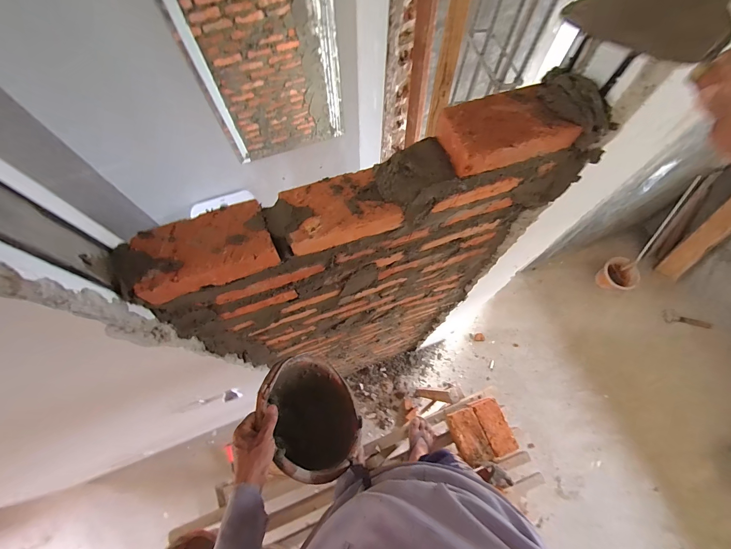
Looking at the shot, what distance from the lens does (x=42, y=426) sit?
71.2cm

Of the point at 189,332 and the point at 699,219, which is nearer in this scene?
the point at 189,332

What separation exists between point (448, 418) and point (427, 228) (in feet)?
3.00

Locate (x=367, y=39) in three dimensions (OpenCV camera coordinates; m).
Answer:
(0.008, -1.001, 1.320)

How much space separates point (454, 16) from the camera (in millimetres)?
838

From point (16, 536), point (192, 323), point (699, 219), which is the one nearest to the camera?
point (192, 323)

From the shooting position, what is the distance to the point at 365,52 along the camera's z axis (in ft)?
4.48

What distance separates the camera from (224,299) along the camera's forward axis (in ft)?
1.67

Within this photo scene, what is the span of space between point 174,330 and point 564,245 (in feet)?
7.25

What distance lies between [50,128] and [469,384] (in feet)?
8.05

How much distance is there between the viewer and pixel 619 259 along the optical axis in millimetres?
2142

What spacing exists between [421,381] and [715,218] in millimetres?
2086

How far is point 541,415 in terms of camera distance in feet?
6.41

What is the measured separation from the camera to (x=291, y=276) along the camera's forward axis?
523 mm

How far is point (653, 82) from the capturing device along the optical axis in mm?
377

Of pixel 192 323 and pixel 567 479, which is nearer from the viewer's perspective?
pixel 192 323

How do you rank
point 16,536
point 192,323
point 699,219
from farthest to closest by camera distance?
point 699,219, point 16,536, point 192,323

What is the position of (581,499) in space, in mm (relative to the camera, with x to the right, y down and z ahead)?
(1232, 1282, 1770)

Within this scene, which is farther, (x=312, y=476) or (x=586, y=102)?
(x=312, y=476)

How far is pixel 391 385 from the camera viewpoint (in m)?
2.02

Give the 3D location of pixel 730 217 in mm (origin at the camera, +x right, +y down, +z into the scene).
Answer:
(2197, -345, 1870)

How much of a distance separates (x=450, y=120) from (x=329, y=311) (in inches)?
19.65

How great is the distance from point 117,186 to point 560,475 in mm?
2913
